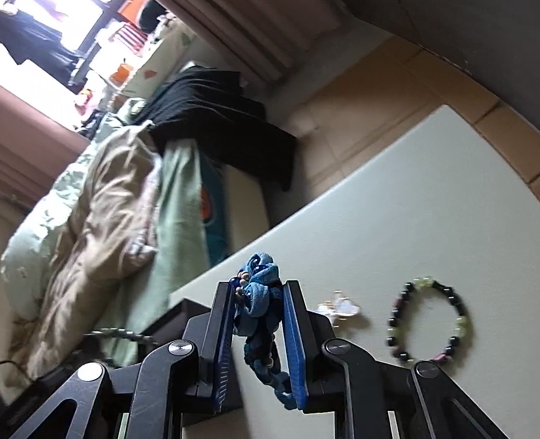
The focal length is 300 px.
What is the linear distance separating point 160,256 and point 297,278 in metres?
0.328

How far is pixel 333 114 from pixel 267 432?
1099mm

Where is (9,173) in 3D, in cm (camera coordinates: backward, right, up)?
(-158.9, -195.9, 34.5)

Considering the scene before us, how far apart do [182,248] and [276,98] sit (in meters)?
1.195

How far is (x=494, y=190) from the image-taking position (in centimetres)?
18.1

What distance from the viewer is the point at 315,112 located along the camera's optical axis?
1.193 metres

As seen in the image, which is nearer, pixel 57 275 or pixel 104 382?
pixel 104 382

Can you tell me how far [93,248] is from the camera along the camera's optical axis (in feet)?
2.021

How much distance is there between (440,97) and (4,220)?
2937 mm

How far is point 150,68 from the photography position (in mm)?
1455

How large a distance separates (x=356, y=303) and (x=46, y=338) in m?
1.027

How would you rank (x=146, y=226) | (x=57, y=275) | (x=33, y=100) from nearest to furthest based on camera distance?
(x=146, y=226)
(x=57, y=275)
(x=33, y=100)

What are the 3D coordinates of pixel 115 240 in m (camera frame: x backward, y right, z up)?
(-0.572, -0.327, -0.046)

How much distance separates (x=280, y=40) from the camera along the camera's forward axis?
1371mm

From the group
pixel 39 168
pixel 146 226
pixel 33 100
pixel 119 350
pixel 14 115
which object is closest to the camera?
pixel 119 350

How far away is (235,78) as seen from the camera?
1153 mm

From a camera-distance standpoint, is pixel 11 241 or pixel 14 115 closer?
pixel 11 241

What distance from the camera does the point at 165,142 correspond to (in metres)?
0.806

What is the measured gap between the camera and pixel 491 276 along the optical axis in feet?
0.527

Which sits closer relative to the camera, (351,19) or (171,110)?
(171,110)

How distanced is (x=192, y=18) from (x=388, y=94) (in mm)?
991

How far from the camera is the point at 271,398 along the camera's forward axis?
234 mm

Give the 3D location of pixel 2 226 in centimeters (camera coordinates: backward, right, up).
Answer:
(-171.5, -219.0, -6.7)
